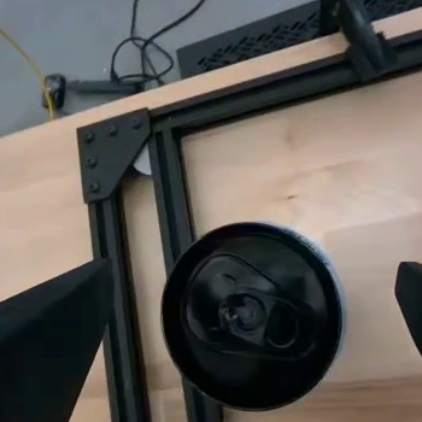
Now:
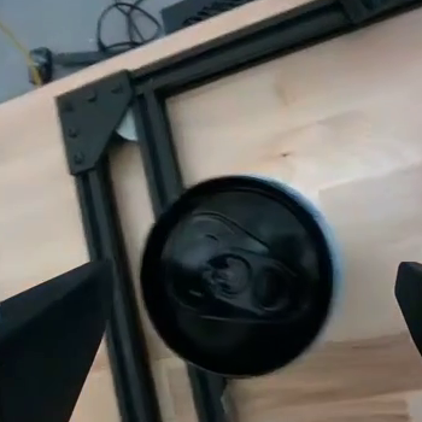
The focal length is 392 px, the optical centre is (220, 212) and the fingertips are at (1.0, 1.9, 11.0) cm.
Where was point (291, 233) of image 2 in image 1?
[301, 275]
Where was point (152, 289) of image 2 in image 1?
[171, 324]
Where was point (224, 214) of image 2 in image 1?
[241, 255]
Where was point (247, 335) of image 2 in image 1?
[259, 370]
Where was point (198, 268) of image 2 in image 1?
[215, 305]
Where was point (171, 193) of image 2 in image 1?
[181, 227]
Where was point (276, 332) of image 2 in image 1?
[286, 368]
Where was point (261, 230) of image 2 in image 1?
[273, 272]
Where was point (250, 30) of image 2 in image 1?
[265, 80]
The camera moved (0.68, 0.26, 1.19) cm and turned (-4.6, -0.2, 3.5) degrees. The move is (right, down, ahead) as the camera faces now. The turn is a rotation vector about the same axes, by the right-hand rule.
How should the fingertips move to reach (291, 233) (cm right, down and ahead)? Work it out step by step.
Match in image 1: (301, 275)
Lens distortion: small, but the shift is too small to rely on once the turn is undone
Depth ~ 10.7 cm
Right of the camera = (x - centre x) * depth / focal length = (291 - 220) * 10.7 / 392 = 1.9 cm
Down from the camera = (y - centre y) * depth / focal length = (233 - 212) * 10.7 / 392 = 0.6 cm
Offset = (right, down, depth) - fingertips = (1.9, 0.6, 10.7) - (1.0, 1.9, 11.0) = (0.9, -1.3, -0.3) cm
Would the fingertips close on that exact spot? maybe
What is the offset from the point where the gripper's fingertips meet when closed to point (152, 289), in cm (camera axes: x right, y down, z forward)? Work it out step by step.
Match in image 1: (171, 324)
Lens distortion: small
Without the rotation = (171, 324) rotated by (4.6, 0.2, -3.5) degrees = (179, 293)
Disparity in x = 179 - 152 = 27 px
Pixels from centre = 179 - 220 = -41 px
Depth = (focal length * move right - pixels from centre * move ahead) / disparity = (392 * 0.68 - (-41) * 1.19) / 27 = (266.56 - (-48.79)) / 27 = 315.35 / 27 = 11.7 cm
Right of the camera = (x - centre x) * depth / focal length = (152 - 220) * 11.7 / 392 = -2.0 cm
Down from the camera = (y - centre y) * depth / focal length = (289 - 212) * 11.7 / 392 = 2.3 cm
Offset = (right, down, depth) - fingertips = (-2.0, 2.3, 11.7) - (1.0, 1.9, 11.0) = (-3.0, 0.4, 0.7) cm
Would the fingertips close on that exact spot? maybe
